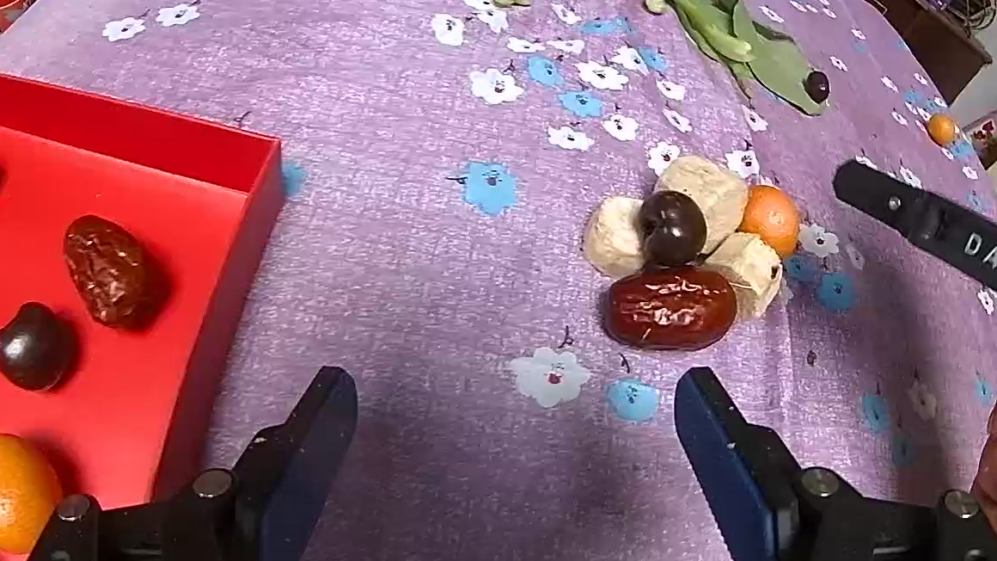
From the camera's view, relative to the big brown date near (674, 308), the red tray near (197, 188) is on the left.
The way the red tray near (197, 188) must go, vertically in the frame, to land at the big brown date is down.
